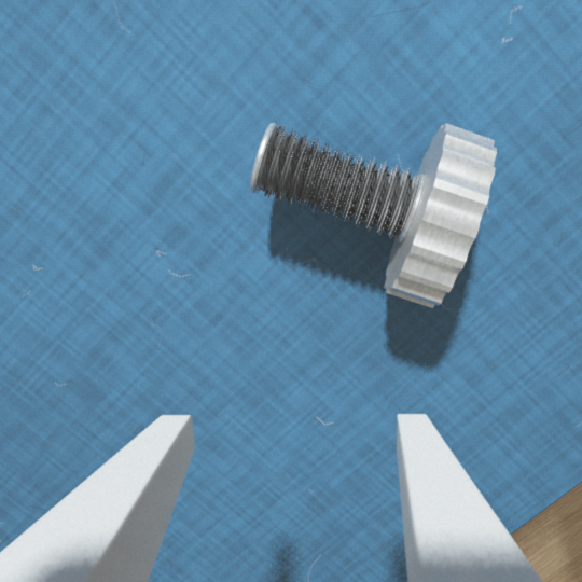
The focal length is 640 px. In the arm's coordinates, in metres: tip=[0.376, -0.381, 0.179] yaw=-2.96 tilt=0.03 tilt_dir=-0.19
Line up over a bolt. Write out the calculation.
Bolt: pixel (398, 202)
Spot straight below the gripper: (335, 255)
Error right in the image ~ 0.018 m
Error up in the image ~ 0.022 m
Image right, in the arm's axes = (cos(yaw), sin(yaw)) = (cos(-2.96), sin(-2.96)) = (-0.984, -0.181)
Image up, in the arm's axes = (-sin(yaw), cos(yaw)) = (0.181, -0.984)
Move = error right * image right + error up * image up = 0.018 * (-0.984, -0.181) + 0.022 * (0.181, -0.984) = (-0.014, -0.025) m
Target = tip + move = (0.376, -0.381) + (-0.014, -0.025) = (0.362, -0.406) m
Distance to move = sqrt((-0.014)**2 + (-0.025)**2) = 0.029 m
Already lined up (within 0.02 m)? 0.029 >= 0.02, so no
